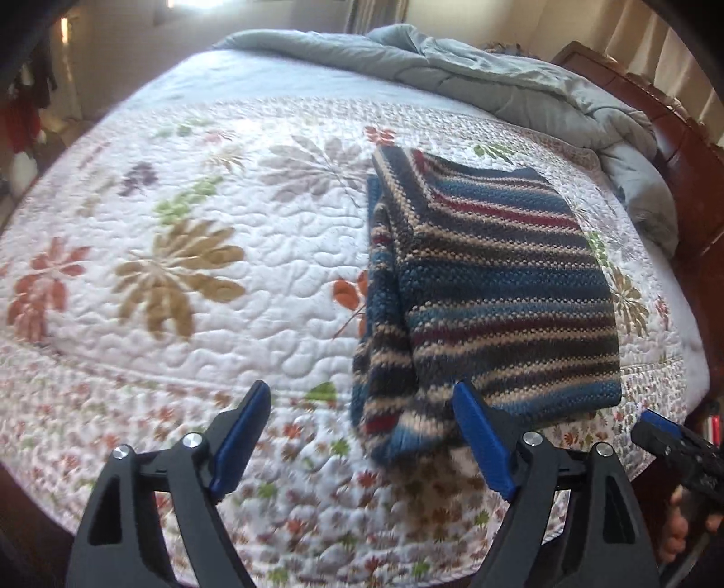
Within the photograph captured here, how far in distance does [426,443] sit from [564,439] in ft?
0.577

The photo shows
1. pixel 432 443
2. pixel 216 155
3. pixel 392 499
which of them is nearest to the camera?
pixel 432 443

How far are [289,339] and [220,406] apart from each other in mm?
72

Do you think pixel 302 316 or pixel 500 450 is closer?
pixel 500 450

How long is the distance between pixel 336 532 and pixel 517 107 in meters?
0.933

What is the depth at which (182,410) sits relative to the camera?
0.161 meters

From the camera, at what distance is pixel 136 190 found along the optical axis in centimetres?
25.5

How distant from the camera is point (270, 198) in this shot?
27.2 cm

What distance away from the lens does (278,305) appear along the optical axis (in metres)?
0.212

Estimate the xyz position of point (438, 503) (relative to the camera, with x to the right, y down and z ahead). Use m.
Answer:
(0.054, 0.138, 0.155)

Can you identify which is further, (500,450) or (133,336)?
(133,336)

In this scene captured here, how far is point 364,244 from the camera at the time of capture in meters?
0.256

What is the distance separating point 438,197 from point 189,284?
0.215 metres

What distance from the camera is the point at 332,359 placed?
20.2 centimetres

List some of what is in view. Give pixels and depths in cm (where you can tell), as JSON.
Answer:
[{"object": "grey duvet", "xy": [475, 68]}, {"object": "flowered quilt", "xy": [190, 290], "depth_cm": 20.4}, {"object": "bed", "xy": [693, 149]}, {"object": "folded striped sweater", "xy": [489, 290], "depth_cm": 17.6}]

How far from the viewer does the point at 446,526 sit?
14.5 cm

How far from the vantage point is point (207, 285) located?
21.0 centimetres

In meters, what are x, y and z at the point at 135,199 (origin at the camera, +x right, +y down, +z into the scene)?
(-0.289, -0.138, 0.247)
